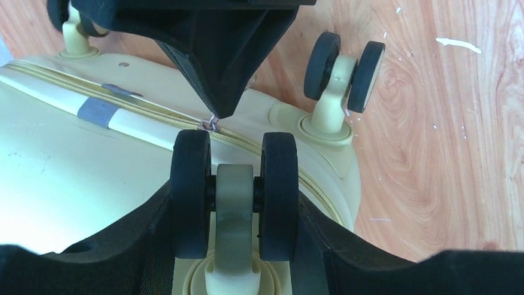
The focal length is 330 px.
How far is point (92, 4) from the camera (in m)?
0.094
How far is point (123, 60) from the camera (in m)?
0.337
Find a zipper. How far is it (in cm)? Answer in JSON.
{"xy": [71, 83], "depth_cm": 26.8}
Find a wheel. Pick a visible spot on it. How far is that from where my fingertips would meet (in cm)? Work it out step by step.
Where the fingertips would meet: at (241, 189), depth ≈ 14.9 cm
Wheel: at (280, 164), depth ≈ 12.0 cm
Forward = object depth - fingertip depth = 12.0 - 14.9 = -2.9 cm
Right of the fingertips ≈ 1.4 cm
Down from the fingertips ≈ -1.3 cm
Straight-line distance = sqrt(forward^2 + right^2 + down^2) = sqrt((-2.9)^2 + 1.4^2 + (-1.3)^2) = 3.5 cm
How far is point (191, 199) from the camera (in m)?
0.112
